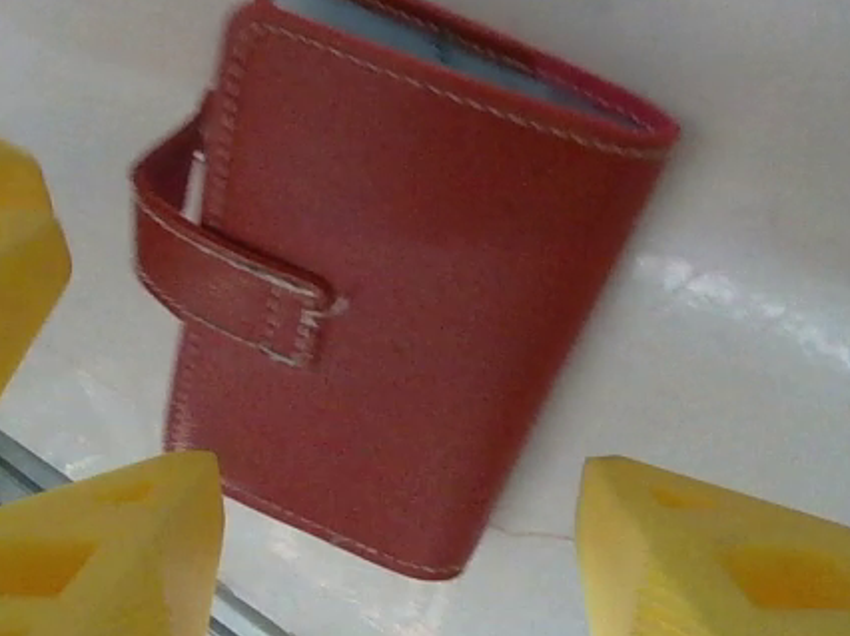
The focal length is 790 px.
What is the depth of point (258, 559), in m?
0.227
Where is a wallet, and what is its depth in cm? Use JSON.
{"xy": [382, 274], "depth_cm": 12.8}
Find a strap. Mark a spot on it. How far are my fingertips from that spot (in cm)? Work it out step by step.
Where the fingertips would meet: at (400, 489), depth ≈ 9.4 cm
Strap: at (218, 284), depth ≈ 13.8 cm
Forward = object depth - fingertip depth = 13.8 - 9.4 = 4.4 cm
Right of the fingertips ≈ -3.1 cm
Down from the fingertips ≈ -2.1 cm
Total distance = √(forward² + right² + down²) = √(4.4² + (-3.1)² + (-2.1)²) = 5.8 cm
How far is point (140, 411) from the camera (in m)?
0.238
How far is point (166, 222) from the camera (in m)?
0.137
